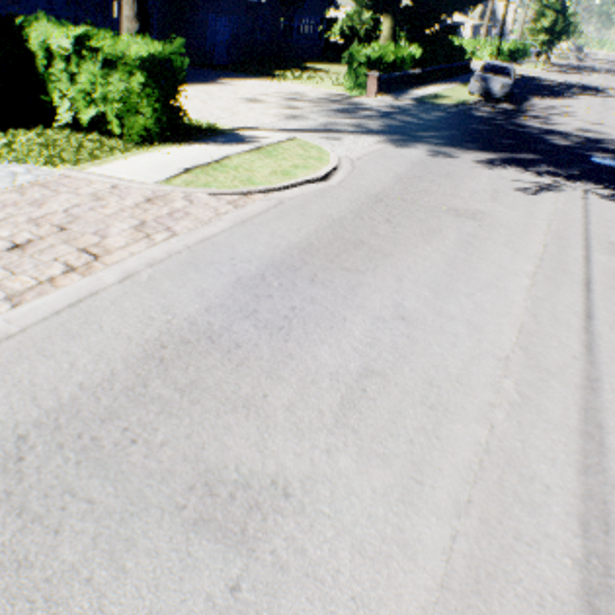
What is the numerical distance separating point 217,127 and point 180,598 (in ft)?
43.5

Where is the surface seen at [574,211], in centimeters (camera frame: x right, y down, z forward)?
(534, -192, 1198)

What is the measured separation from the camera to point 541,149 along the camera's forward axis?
1765 cm

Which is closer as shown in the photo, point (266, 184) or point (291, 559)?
point (291, 559)

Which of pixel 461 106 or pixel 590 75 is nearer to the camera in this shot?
pixel 461 106

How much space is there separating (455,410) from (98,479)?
2996 mm

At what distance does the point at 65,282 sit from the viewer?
727cm

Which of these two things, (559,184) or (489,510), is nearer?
(489,510)

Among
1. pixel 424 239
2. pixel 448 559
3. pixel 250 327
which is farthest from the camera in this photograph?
pixel 424 239

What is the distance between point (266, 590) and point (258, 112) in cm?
1619

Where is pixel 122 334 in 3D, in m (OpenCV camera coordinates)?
(-1.80, 0.22, 6.41)

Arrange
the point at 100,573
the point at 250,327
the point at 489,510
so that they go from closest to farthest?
the point at 100,573 → the point at 489,510 → the point at 250,327

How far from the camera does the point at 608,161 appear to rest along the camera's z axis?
17.1 meters

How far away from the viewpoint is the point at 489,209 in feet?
37.8

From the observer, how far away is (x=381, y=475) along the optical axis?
499cm

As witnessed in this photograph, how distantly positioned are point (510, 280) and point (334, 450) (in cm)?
451

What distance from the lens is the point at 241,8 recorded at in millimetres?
29185

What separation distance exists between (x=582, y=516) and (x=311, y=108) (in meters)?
17.4

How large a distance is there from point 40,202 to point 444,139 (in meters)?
11.7

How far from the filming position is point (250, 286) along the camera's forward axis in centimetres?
762

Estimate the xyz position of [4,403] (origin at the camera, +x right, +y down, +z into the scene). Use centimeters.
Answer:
(-240, 71, 536)

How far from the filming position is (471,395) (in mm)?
6024

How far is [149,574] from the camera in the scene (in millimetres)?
4093
